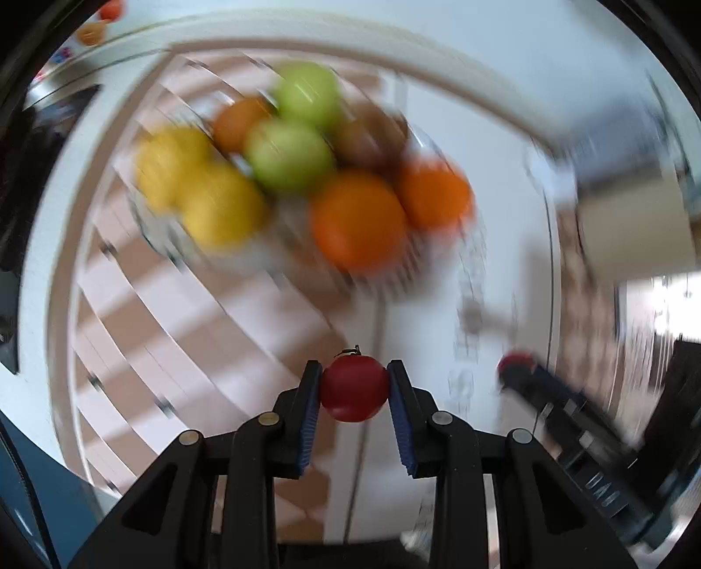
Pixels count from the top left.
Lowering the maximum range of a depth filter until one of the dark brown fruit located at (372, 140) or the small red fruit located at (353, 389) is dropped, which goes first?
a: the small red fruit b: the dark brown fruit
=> b
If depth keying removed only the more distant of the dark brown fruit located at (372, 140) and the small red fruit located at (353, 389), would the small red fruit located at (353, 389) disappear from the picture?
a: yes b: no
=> b
